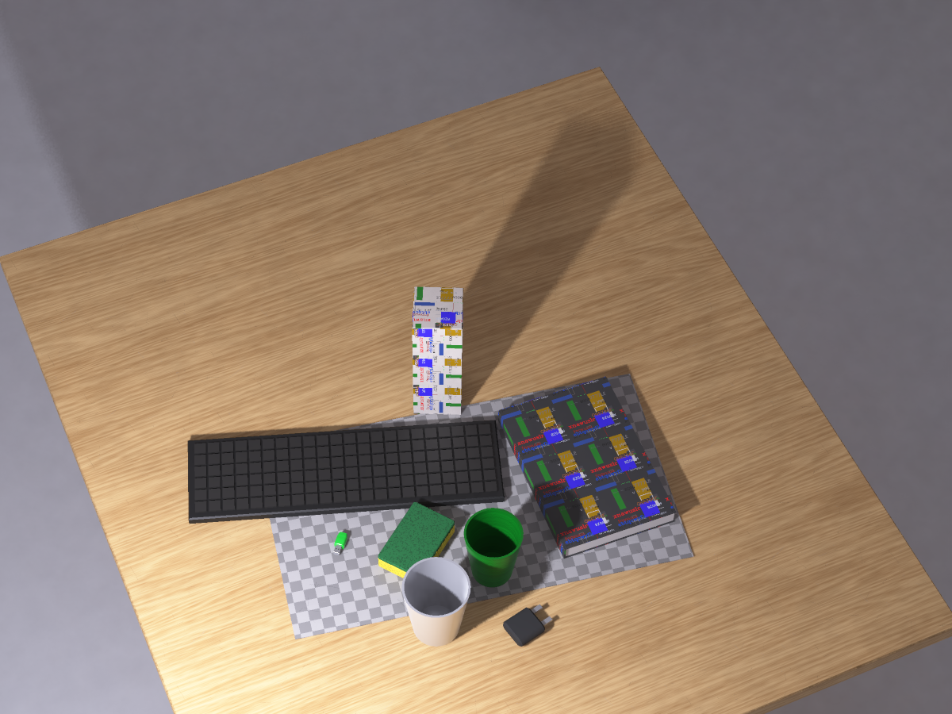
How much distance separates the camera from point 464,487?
2797 millimetres

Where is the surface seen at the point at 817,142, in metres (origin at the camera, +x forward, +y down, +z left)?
(4.086, -0.433, -0.689)

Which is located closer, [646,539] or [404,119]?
[646,539]

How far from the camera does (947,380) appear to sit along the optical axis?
12.303 feet

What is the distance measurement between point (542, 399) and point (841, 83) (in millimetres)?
1591

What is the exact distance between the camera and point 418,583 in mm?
2654

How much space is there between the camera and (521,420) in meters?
2.854

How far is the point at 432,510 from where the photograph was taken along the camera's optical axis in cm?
276.3

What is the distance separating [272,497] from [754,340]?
0.746 meters

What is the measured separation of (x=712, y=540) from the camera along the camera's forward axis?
2.776 meters

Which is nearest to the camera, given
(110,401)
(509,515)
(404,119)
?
(509,515)

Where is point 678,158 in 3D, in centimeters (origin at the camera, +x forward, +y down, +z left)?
(405.5, -39.8, -40.6)

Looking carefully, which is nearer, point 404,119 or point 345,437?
point 345,437

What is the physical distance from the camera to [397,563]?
2.714 meters

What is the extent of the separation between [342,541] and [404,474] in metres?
0.135

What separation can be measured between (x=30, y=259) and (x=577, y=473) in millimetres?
897

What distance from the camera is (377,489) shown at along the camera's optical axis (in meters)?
2.792
